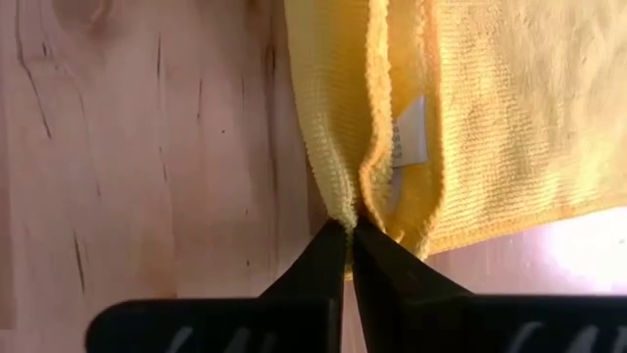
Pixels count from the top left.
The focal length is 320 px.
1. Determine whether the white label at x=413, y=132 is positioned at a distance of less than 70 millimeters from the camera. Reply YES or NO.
NO.
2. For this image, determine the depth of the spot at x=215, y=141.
Roughly 97 millimeters.
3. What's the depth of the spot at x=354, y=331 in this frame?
Roughly 108 millimeters.
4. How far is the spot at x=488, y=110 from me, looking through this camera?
Roughly 111 millimeters.
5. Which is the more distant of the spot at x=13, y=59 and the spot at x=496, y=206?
The spot at x=496, y=206.
